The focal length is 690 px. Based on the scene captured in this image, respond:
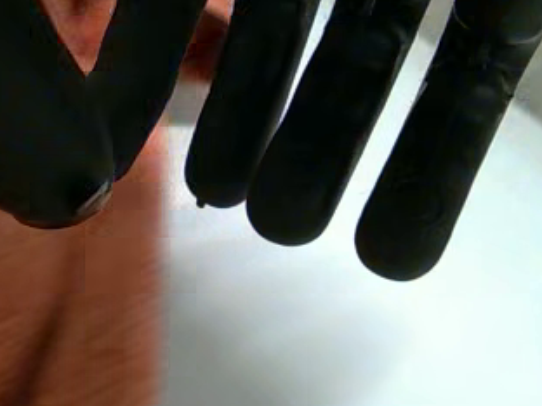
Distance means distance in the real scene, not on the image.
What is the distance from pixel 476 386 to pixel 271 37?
160 millimetres

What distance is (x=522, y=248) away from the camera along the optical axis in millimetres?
366

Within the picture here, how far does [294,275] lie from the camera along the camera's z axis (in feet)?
0.790

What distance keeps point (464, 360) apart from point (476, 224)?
12.3 centimetres

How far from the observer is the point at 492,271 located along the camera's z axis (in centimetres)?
32.5

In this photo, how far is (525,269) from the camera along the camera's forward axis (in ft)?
1.138

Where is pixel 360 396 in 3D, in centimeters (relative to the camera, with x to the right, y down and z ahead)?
(2.7, 5.8, 20.6)

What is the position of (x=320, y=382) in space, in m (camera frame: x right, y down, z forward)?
(0.014, 0.053, 0.202)

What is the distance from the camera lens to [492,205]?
1.296 ft

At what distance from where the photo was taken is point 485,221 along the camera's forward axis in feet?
1.222

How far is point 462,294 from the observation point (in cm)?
29.3

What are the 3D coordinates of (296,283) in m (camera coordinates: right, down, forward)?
(0.008, 0.028, 0.237)

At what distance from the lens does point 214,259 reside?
0.735 feet

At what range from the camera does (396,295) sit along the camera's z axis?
265 mm
